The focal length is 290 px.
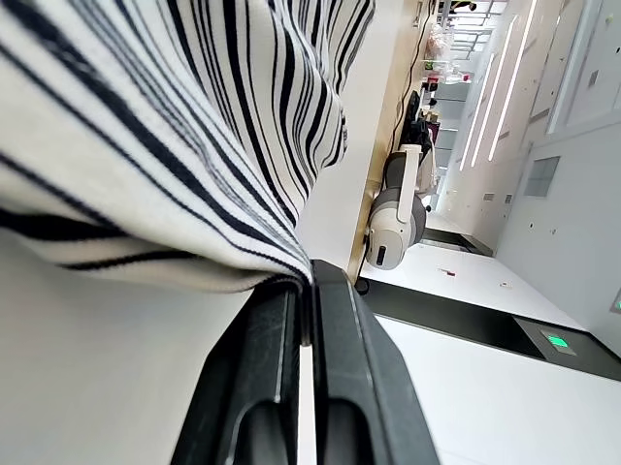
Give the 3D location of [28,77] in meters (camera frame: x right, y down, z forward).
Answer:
(-0.045, -0.028, 0.047)

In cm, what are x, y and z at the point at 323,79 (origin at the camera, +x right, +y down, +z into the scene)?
(0.7, -7.7, 13.2)

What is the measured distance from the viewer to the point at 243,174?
7.8cm

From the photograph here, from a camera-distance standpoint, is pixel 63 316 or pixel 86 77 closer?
pixel 86 77

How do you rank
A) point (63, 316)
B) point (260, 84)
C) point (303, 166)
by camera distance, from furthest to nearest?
point (303, 166), point (260, 84), point (63, 316)

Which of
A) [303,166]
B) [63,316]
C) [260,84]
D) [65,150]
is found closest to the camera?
[65,150]

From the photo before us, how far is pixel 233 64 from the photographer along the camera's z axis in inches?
3.80

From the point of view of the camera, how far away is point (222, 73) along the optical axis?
95 millimetres

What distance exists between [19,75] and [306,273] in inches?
2.62

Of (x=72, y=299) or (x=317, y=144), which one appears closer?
(x=72, y=299)

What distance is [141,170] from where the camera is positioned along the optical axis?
6.1 centimetres

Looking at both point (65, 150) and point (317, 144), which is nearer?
point (65, 150)

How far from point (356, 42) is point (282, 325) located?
0.170 metres

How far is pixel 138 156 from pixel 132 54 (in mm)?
21

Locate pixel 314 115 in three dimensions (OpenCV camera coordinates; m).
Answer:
(0.003, -0.063, 0.138)

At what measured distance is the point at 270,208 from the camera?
84mm

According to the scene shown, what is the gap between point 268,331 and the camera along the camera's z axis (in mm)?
63

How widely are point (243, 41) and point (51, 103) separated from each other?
6.7 centimetres

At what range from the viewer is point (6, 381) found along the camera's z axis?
0.229ft

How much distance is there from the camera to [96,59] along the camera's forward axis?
2.10 inches

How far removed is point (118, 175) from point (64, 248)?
0.020 meters

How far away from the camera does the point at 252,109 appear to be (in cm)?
11.1
